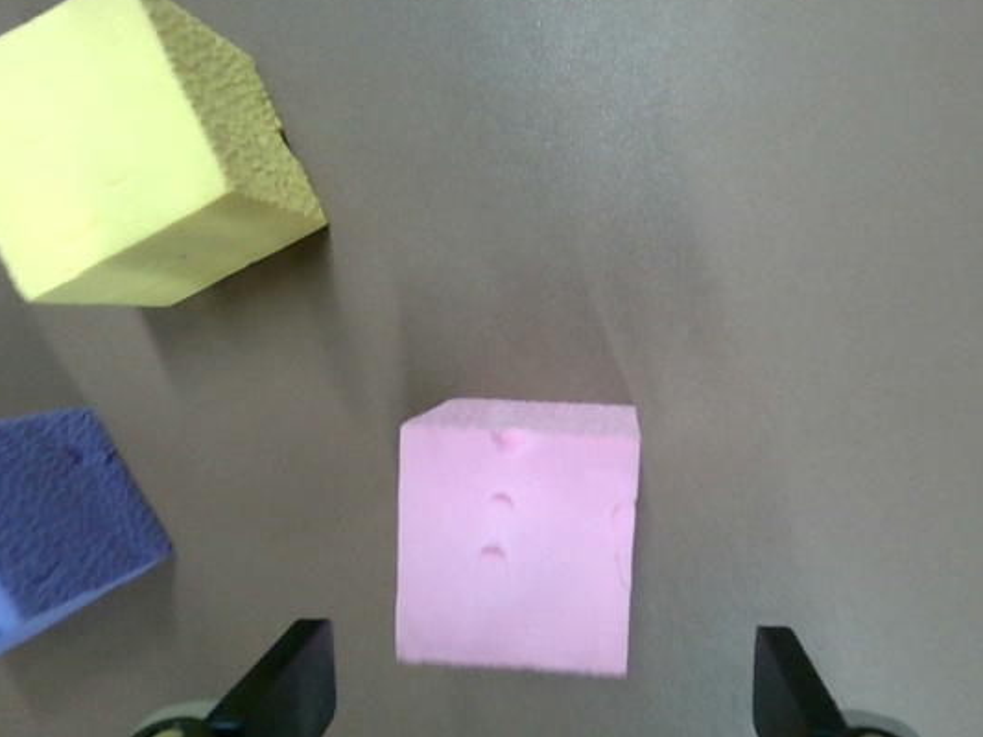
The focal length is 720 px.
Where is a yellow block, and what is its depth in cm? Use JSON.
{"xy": [148, 174], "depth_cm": 17.4}
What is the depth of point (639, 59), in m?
0.22
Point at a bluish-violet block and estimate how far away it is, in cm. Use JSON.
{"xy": [78, 531], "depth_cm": 21.5}
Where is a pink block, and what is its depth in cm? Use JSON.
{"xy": [517, 487], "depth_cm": 17.9}
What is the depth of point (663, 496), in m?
0.24
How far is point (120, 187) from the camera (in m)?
0.17
